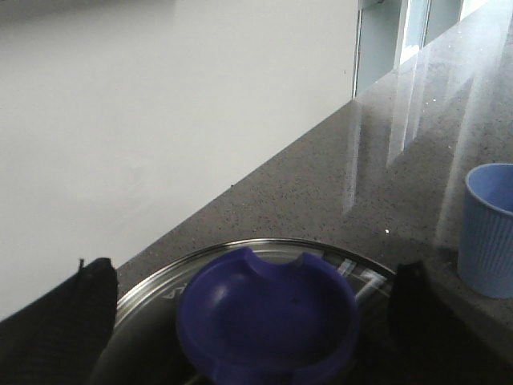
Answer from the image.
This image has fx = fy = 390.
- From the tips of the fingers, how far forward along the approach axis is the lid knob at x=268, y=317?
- 19 millimeters
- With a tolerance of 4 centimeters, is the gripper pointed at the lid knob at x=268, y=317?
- yes
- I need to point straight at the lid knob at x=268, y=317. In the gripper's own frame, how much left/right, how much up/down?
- right: 5 millimeters and down: 26 millimeters
